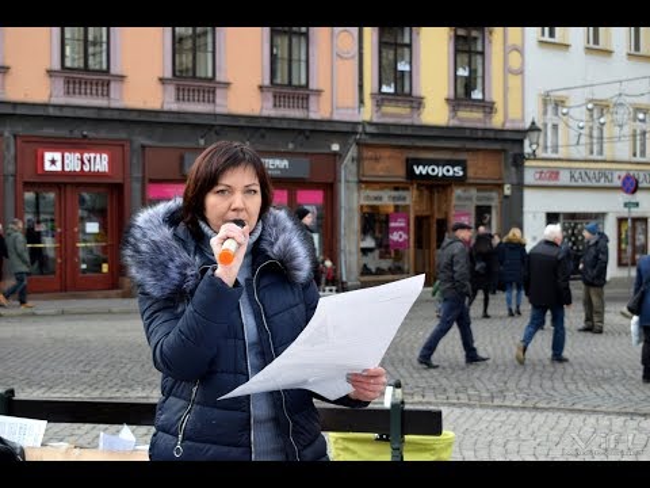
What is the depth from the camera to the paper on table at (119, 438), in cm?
396.5
